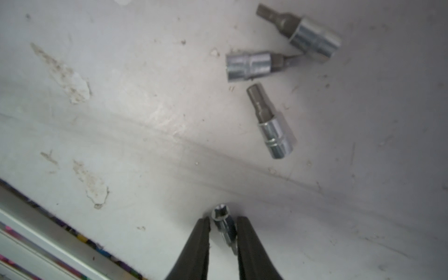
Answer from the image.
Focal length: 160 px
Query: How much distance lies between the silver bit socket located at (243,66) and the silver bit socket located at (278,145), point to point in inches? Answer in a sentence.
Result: The direct distance between the silver bit socket located at (243,66) and the silver bit socket located at (278,145) works out to 1.4 inches.
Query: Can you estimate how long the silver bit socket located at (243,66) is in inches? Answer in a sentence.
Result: Lengthwise, the silver bit socket located at (243,66) comes in at around 1.3 inches.
